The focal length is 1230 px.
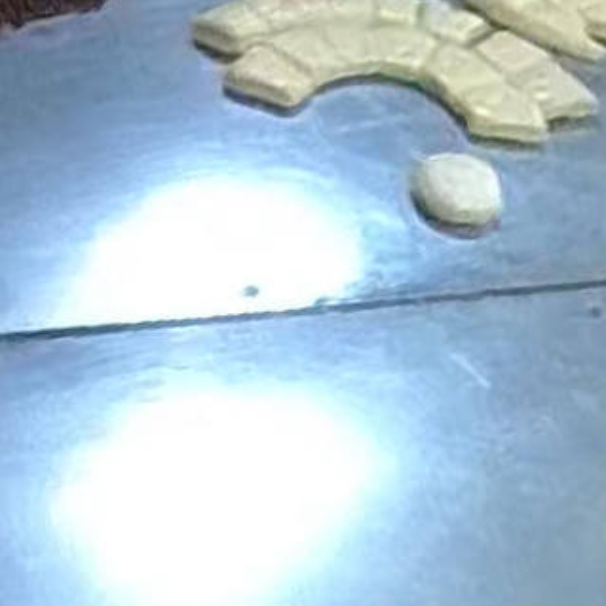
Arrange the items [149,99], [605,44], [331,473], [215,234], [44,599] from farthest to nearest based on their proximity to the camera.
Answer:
[605,44]
[149,99]
[215,234]
[331,473]
[44,599]

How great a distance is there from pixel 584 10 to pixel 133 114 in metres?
0.416

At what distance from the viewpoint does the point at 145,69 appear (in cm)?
93.4

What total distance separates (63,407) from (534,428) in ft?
0.897

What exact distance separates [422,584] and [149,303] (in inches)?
9.58

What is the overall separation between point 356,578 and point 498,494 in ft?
0.337

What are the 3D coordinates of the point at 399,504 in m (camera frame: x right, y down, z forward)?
(0.051, 0.107, 0.681)

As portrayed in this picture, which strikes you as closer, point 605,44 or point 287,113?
point 287,113

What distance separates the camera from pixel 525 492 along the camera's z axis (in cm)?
70.3

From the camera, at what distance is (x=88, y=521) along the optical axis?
64.6cm

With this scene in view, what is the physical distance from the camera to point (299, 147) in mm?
894

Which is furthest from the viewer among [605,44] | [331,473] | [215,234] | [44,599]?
[605,44]

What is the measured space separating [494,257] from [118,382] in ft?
0.890

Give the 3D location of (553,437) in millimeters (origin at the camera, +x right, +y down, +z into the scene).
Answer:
(144, 77, 736)

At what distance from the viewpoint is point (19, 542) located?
0.632 m

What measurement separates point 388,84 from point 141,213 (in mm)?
239

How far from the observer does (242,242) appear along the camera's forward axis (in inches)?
32.15

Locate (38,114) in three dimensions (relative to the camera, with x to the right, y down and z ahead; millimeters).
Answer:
(-197, -140, 897)

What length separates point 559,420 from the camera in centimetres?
74.7

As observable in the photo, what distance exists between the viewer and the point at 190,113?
90.4 cm

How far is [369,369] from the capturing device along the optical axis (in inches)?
29.57

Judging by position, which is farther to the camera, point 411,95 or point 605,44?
point 605,44

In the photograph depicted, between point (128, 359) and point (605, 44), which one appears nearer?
point (128, 359)
